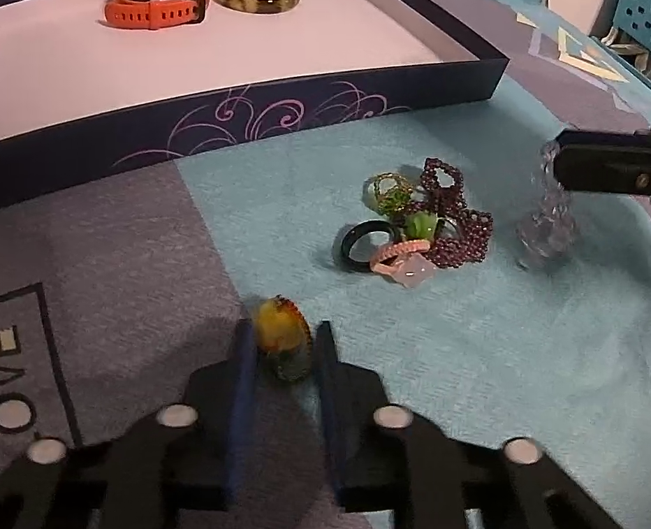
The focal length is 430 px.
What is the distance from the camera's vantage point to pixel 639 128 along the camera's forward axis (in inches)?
11.90

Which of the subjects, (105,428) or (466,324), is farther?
(466,324)

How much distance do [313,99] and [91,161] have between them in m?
0.097

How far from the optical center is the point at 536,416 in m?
0.134

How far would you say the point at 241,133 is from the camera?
17.3 cm

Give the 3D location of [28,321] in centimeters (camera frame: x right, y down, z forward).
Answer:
(-9.4, 2.0, 11.4)

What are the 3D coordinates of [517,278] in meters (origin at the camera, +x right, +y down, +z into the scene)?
(0.081, 0.007, 0.169)

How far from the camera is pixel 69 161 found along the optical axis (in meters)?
0.135

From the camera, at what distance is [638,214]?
8.67 inches

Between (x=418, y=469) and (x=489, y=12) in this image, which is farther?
(x=489, y=12)

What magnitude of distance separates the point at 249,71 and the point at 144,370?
164 mm

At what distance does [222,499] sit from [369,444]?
0.096ft

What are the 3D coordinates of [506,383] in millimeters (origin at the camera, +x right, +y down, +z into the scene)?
(65, 43, 140)

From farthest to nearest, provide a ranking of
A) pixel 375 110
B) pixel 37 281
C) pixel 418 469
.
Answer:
pixel 375 110 > pixel 37 281 > pixel 418 469

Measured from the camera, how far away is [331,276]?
15.0 cm

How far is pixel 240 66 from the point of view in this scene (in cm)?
21.0

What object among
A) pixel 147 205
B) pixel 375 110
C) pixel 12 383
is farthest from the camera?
pixel 375 110

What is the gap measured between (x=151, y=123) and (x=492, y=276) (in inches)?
5.75

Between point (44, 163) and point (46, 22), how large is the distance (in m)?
0.165

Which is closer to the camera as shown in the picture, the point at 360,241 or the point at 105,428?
the point at 105,428

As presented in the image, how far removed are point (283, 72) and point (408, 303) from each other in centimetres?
14.3

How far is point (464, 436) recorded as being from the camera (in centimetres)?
12.6

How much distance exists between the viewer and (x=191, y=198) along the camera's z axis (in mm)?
157
